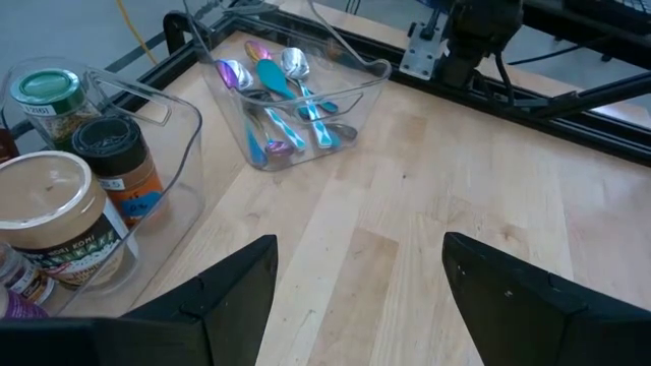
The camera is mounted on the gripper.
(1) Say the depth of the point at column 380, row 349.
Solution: About 27.3 centimeters
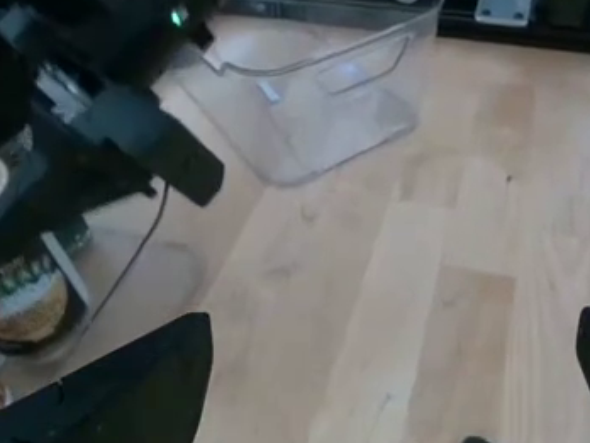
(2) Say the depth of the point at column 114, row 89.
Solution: About 21.1 centimeters
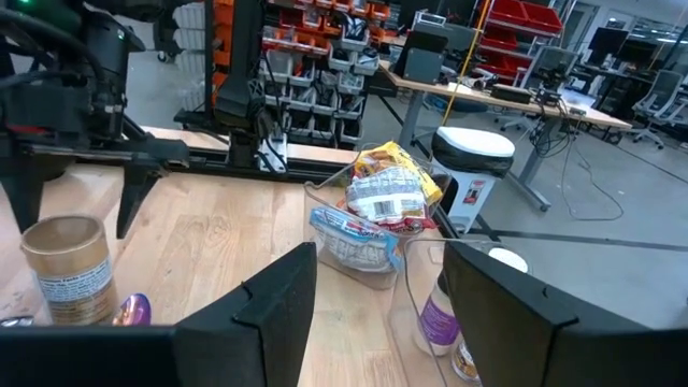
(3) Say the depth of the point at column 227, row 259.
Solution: About 47.6 centimeters
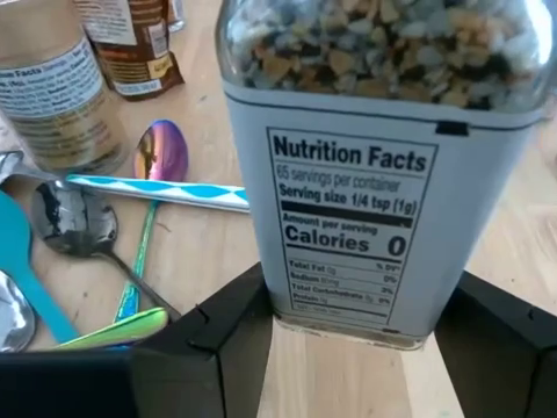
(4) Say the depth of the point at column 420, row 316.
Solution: About 8.1 centimeters
